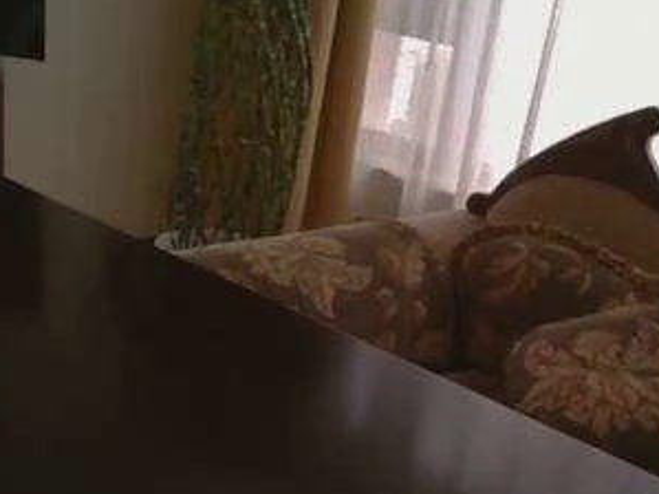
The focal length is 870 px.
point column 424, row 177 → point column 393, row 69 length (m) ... 0.34
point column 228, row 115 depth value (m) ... 2.14
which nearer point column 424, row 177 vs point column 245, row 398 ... point column 245, row 398
